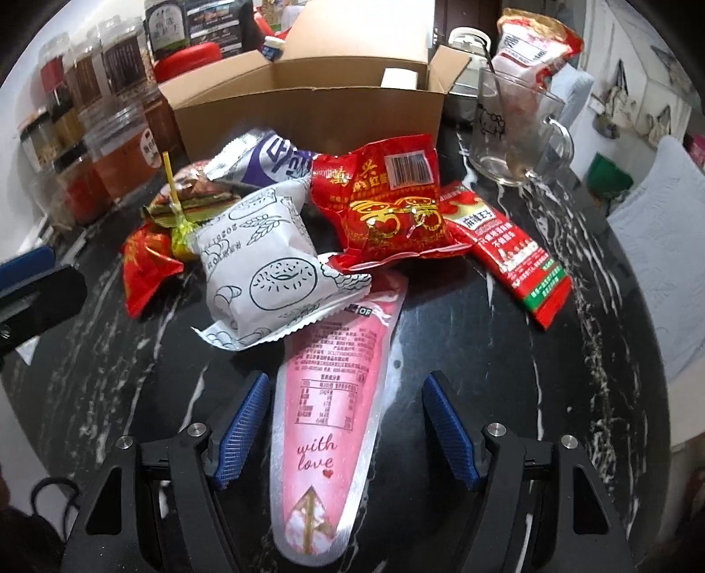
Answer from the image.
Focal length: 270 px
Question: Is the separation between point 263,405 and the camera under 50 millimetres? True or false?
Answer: False

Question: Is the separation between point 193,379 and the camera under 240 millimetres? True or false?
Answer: True

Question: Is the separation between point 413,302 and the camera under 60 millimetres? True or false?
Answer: False

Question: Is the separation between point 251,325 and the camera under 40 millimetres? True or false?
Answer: False

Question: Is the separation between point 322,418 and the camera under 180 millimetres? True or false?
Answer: True

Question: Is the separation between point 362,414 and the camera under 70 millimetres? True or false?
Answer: False

